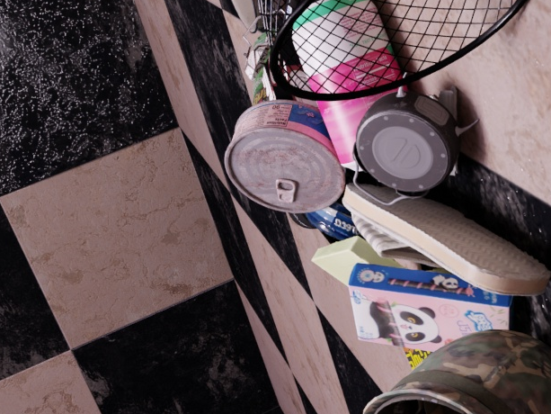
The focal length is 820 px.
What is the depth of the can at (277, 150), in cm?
88.0
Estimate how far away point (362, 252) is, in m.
0.884
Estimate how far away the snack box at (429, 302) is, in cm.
79.9
